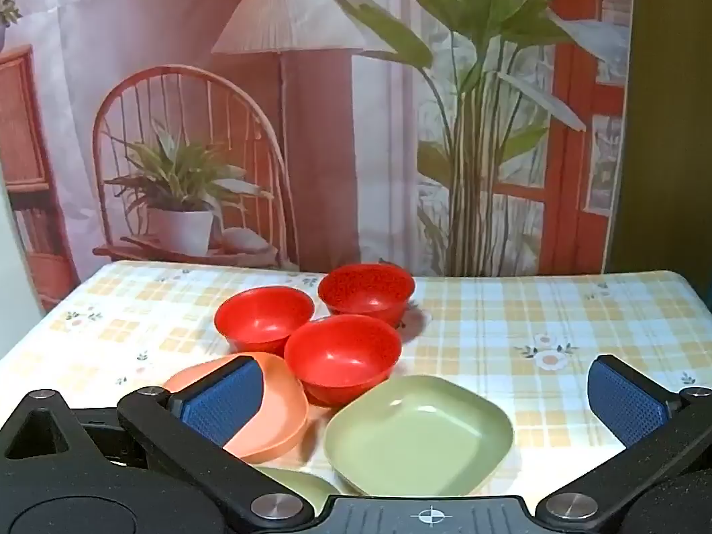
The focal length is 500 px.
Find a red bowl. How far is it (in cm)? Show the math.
Location: (342, 355)
Opposite edges: (301, 381), (387, 325)
Size in the image = sqrt((387 - 301)^2 + (381 - 325)^2) = 103 px
Actual size: about 11.1 cm
Distance = focal length * actual size / size in the image = 500 * 11.1 / 103 = 53.9 cm
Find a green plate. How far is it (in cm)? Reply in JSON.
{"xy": [417, 434], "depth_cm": 45.0}
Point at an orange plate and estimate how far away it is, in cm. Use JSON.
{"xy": [290, 410], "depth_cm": 47.2}
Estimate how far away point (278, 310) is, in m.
0.598
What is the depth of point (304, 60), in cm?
69.5
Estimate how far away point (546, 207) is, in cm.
74.9
